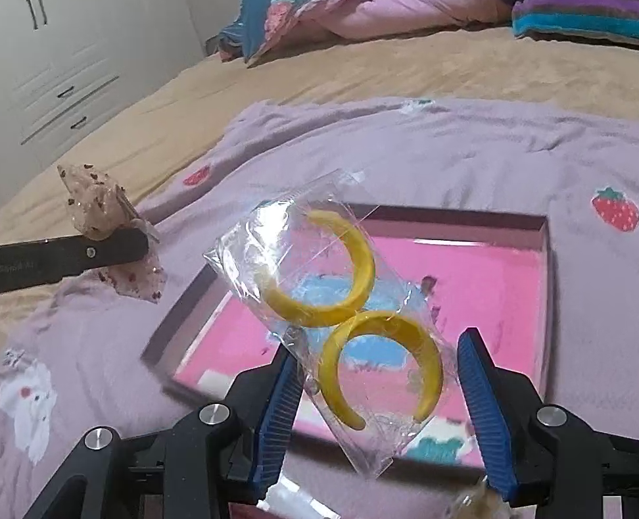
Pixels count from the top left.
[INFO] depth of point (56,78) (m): 1.763
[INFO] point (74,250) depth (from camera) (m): 0.170
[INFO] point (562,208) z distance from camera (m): 0.353
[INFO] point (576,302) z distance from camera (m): 0.272
